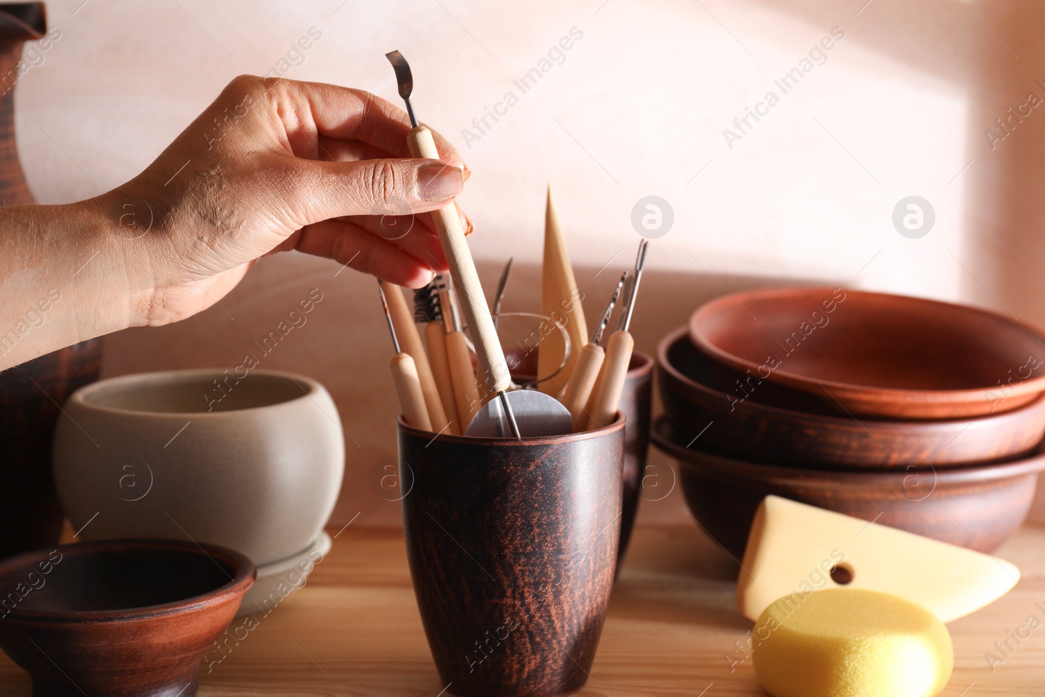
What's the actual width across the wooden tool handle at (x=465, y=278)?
1.1 cm
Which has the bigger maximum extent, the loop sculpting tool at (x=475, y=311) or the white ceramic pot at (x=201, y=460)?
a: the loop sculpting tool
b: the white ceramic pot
a
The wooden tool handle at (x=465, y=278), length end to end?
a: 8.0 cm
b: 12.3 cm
b
